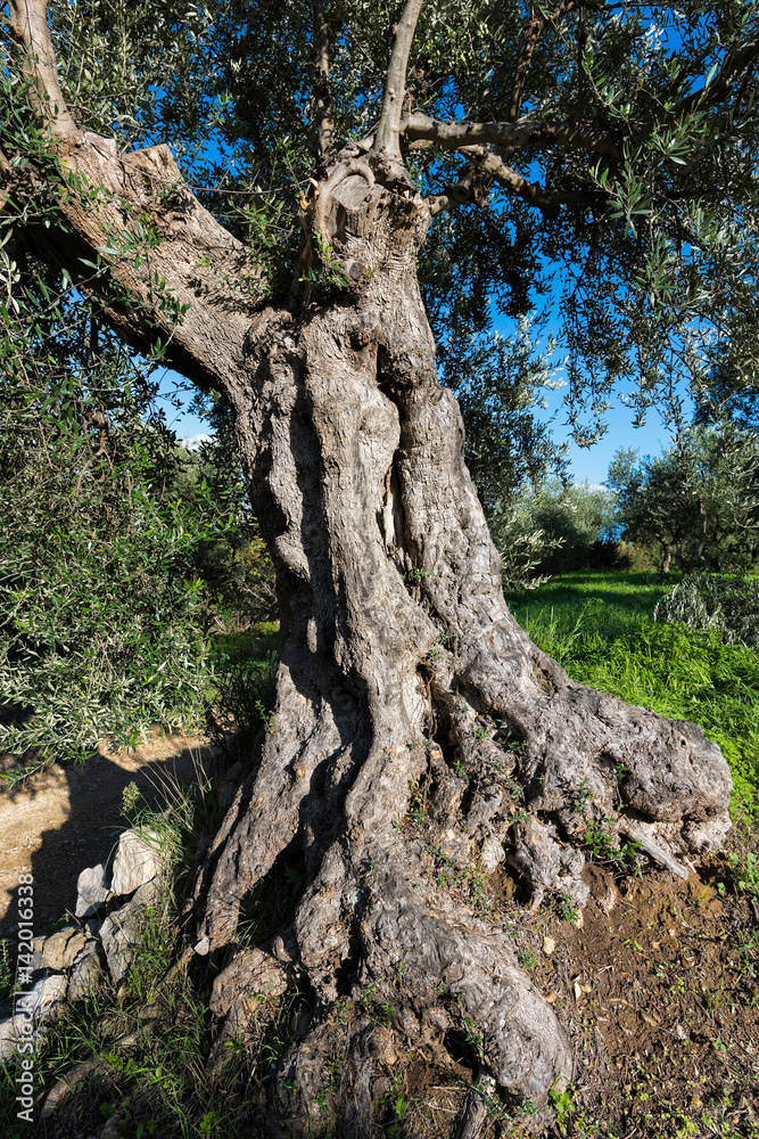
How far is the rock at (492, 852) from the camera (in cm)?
332.8
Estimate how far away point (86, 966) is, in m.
3.637
